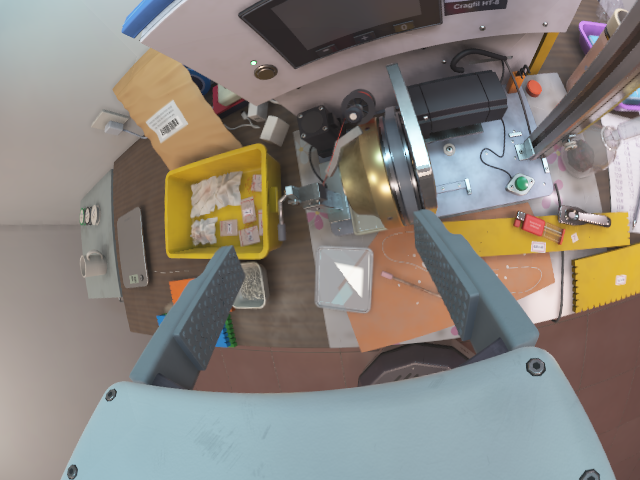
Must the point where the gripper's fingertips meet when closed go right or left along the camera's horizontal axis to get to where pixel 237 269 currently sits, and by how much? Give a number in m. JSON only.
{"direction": "left", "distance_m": 0.048}

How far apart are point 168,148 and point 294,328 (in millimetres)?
447

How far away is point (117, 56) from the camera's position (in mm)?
336

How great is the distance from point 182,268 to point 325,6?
0.586 meters

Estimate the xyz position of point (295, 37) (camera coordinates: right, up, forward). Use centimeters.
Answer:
(-2.0, 16.2, 17.4)

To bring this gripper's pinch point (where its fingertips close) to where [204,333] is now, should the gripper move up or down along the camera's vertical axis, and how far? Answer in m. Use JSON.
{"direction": "down", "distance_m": 0.036}

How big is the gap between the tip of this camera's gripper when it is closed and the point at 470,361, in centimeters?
10.1

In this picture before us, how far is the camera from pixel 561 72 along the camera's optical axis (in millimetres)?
254

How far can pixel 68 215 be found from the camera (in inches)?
42.68

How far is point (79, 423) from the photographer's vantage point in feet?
3.090

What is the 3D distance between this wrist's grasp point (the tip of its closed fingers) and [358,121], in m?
0.104

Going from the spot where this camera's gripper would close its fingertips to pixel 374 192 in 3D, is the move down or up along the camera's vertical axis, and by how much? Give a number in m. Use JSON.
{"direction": "up", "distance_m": 0.042}

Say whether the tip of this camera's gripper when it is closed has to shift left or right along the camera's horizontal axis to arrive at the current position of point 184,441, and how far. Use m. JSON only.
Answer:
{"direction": "left", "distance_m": 0.027}

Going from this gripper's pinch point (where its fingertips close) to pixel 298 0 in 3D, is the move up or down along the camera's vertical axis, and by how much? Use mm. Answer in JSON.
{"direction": "up", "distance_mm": 167}

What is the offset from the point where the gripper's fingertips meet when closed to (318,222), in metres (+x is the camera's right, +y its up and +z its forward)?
(-0.004, 0.031, 0.286)

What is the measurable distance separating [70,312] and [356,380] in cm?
177.1

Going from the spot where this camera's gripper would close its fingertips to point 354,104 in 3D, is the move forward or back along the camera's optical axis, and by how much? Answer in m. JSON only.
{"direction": "forward", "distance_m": 0.068}

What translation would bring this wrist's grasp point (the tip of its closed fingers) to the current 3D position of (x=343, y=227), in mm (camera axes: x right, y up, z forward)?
(34, 22, 262)

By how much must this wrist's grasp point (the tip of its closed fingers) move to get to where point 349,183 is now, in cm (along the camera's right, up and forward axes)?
(2.5, 5.4, 9.5)

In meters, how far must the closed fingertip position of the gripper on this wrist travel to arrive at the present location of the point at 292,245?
0.310
